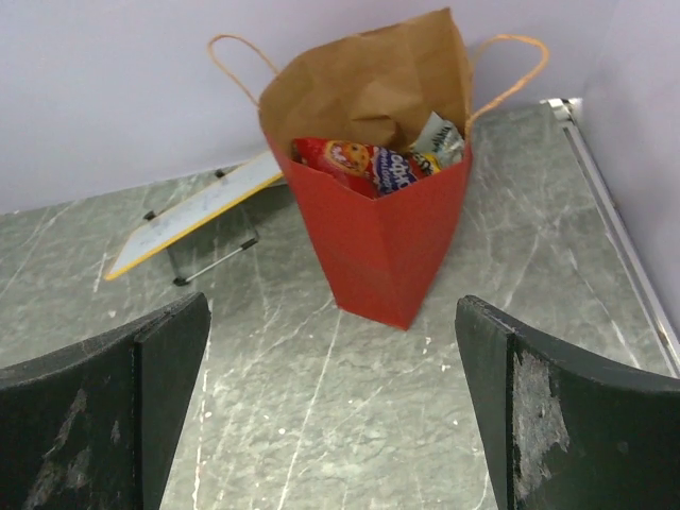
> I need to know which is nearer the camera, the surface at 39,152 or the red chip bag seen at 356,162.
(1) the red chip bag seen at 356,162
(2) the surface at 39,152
1
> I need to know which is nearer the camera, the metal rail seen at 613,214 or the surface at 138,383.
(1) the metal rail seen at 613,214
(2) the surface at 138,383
2
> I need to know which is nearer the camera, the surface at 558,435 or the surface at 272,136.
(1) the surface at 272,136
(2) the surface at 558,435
2
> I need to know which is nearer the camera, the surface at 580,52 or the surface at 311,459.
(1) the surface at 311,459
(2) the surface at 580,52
1
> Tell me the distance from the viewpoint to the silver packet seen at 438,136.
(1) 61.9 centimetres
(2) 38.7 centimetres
1
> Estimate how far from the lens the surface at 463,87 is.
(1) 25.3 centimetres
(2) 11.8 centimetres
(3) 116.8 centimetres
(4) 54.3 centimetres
4
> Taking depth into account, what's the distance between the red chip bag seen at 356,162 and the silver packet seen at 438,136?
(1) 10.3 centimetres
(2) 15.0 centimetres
2
